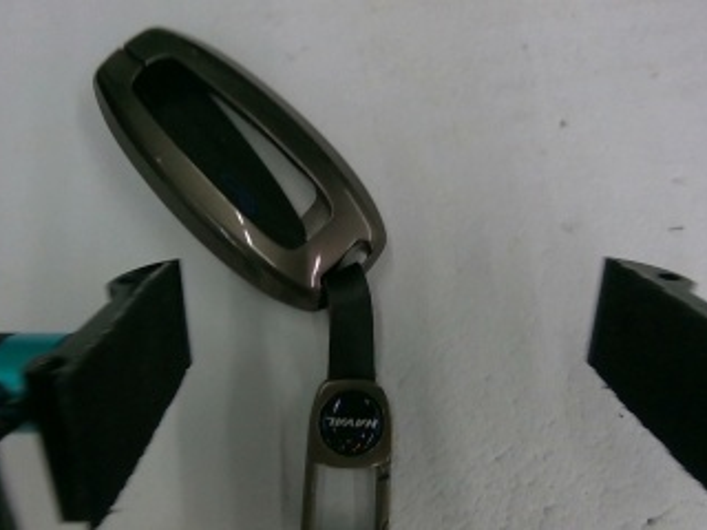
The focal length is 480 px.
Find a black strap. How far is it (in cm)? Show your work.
Position in the image: (343, 281)
Edges: (345, 268), (353, 379)
Span in pixels = sqrt((353 - 345)**2 + (379 - 268)**2) = 111 px
Real span ~ 2.7 cm
Distance from the camera = focal length * real span / span in pixels = 480 * 2.7 / 111 = 11.7 cm
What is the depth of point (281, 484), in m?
0.120
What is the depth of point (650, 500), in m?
0.124
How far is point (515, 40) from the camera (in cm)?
14.7
